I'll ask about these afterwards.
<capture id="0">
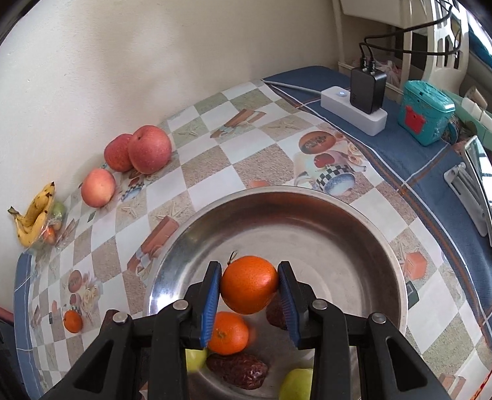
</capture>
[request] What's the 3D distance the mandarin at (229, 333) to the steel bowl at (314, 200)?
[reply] 13.8 cm.
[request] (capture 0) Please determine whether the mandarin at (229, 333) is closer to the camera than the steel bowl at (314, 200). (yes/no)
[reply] Yes.
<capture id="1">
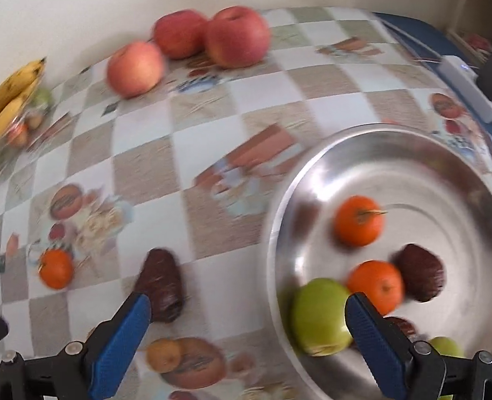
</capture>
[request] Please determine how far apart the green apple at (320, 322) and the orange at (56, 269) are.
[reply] 20.8 cm.
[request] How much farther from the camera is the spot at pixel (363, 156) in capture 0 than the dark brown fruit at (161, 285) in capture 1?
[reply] 6.8 cm.
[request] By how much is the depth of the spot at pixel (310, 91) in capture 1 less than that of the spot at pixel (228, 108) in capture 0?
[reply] 12.3 cm.
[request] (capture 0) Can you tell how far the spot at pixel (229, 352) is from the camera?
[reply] 12.8 cm.
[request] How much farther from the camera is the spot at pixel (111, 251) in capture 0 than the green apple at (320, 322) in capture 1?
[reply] 11.2 cm.
